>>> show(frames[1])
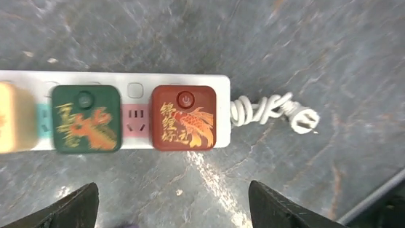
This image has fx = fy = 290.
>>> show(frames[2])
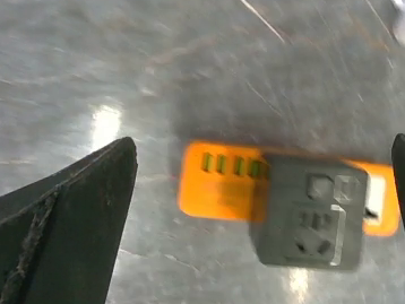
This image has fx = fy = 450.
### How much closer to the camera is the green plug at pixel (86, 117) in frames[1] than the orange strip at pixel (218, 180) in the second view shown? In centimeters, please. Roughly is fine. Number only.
7

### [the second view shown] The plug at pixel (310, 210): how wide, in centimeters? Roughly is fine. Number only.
6

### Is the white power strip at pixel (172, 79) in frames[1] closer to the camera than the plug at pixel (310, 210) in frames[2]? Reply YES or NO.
NO.

